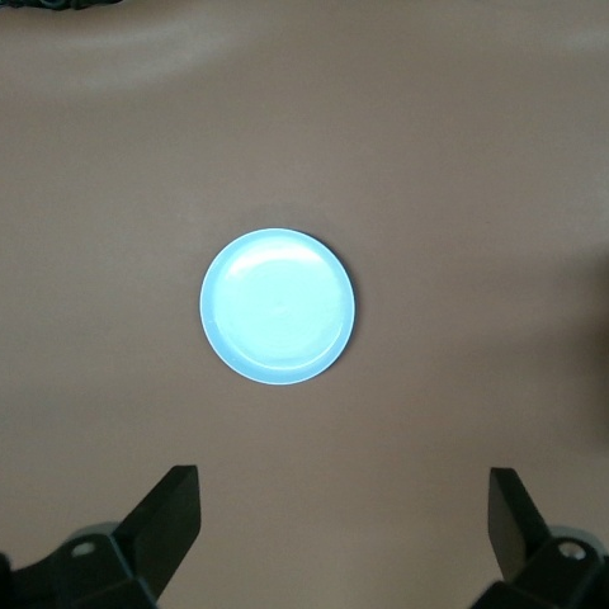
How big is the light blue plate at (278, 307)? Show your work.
Real span: about 18.5 cm
Edges: (277, 229), (277, 383)
Span in pixels = 383 - 229 = 154 px
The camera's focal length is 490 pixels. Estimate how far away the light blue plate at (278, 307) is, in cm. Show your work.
Distance = focal length * real span / span in pixels = 490 * 18.5 / 154 = 58.9 cm
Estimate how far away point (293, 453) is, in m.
0.617
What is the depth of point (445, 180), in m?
0.568
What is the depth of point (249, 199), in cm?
58.6
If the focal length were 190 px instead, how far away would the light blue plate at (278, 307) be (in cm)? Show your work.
Distance = focal length * real span / span in pixels = 190 * 18.5 / 154 = 22.8 cm
